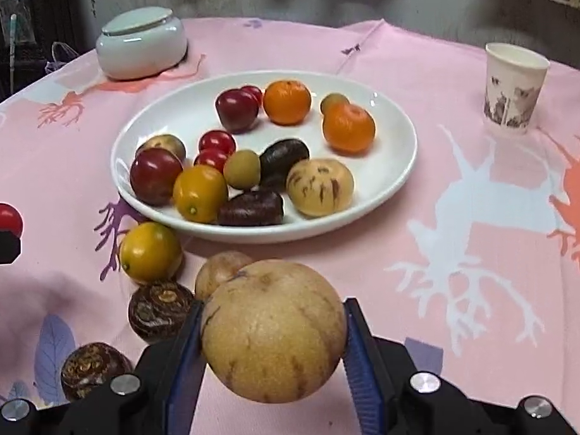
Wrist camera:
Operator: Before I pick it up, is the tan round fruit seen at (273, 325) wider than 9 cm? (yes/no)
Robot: no
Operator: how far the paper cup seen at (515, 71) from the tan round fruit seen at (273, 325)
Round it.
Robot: 35 cm
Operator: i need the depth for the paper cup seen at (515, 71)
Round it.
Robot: 30 cm
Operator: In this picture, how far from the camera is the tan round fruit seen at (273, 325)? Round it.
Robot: 9 cm
